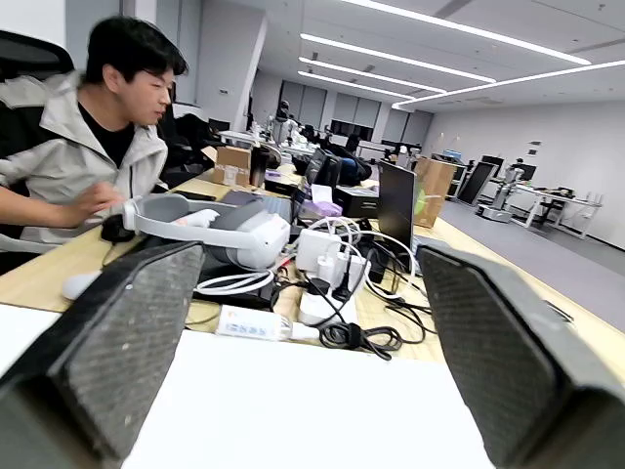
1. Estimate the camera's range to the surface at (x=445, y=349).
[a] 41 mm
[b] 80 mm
b
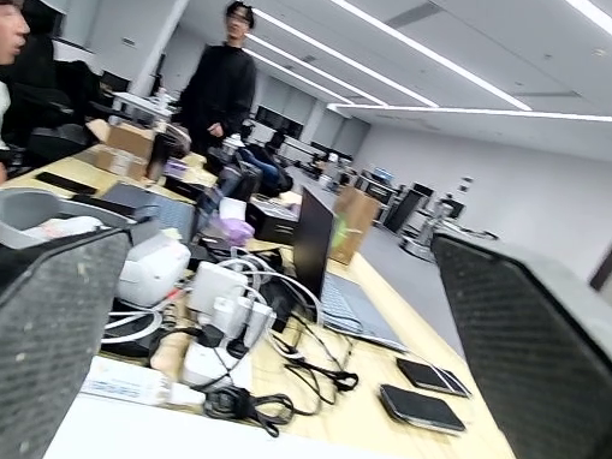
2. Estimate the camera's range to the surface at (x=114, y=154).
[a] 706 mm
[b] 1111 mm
b
